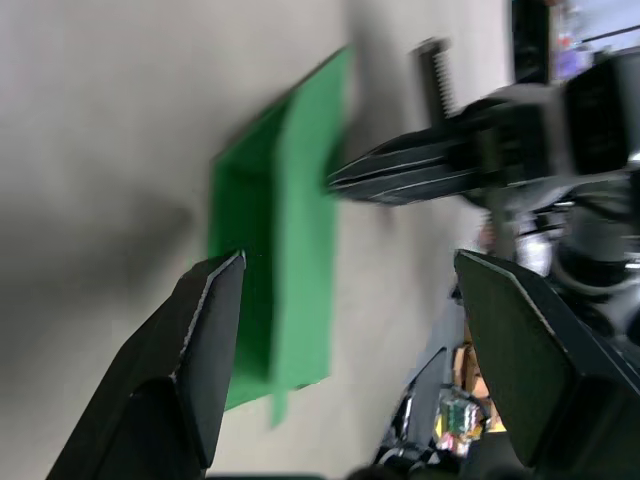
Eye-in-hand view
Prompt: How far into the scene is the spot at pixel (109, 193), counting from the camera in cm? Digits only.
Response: 9.3

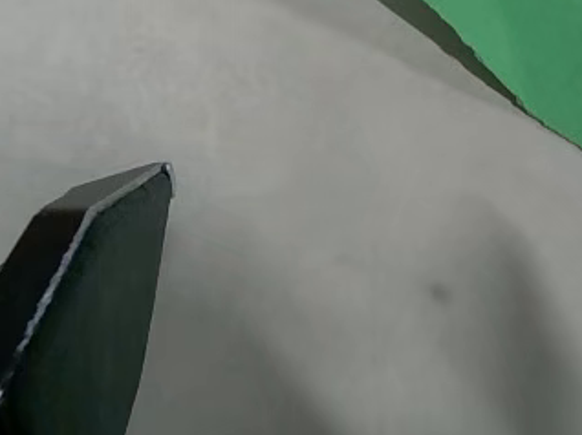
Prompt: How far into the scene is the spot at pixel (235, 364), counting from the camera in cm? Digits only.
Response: 12.2

